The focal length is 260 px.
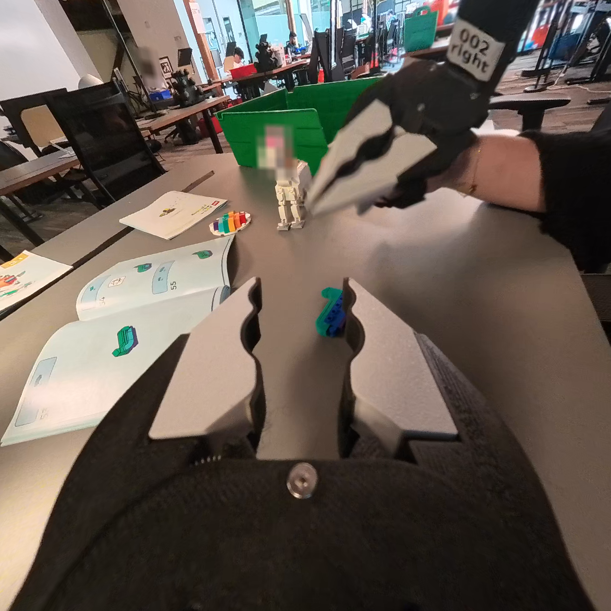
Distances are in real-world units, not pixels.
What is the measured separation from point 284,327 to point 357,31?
7.006 meters

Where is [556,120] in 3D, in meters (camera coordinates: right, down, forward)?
(2.379, -1.757, 2.430)

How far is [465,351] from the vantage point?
0.599ft

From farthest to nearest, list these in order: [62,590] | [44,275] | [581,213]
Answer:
[44,275] → [581,213] → [62,590]

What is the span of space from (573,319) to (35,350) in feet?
1.572

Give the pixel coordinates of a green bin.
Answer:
(251, 132)

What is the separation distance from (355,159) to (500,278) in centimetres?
16.1

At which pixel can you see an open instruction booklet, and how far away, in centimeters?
(115, 331), 23.7 centimeters

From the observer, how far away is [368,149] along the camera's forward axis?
20.1 cm

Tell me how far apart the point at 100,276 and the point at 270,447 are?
30.3 centimetres

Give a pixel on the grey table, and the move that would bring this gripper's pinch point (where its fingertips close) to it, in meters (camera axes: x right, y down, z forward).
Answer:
[430, 281], offset (0.115, -0.007, 0.084)

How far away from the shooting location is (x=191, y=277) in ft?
0.932

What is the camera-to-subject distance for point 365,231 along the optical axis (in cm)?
31.2

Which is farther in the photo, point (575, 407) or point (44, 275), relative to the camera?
point (44, 275)

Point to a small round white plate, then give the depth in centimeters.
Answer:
(216, 230), 37.4 centimeters

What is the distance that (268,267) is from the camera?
0.968 feet

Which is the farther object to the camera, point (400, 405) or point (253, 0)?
point (253, 0)

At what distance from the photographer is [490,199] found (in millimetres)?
293

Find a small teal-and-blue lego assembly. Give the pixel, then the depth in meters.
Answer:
(330, 312), 0.214 meters

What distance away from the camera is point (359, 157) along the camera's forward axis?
198mm

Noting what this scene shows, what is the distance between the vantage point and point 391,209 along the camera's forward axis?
1.107 ft

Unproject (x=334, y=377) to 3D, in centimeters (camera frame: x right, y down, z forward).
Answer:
(2.1, 5.2, 18.6)
